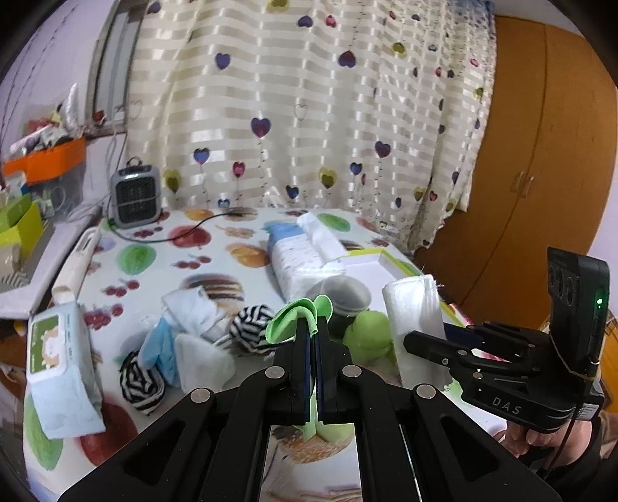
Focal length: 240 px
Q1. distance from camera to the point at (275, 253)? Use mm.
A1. About 383 mm

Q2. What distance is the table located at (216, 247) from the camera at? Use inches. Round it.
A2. About 17 in

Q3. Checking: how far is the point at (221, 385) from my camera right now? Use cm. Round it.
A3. About 20 cm

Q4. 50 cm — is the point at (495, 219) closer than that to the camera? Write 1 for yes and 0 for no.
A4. 0

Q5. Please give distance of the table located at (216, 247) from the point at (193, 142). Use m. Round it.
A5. About 0.33 m

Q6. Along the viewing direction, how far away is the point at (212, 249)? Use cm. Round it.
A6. About 43 cm

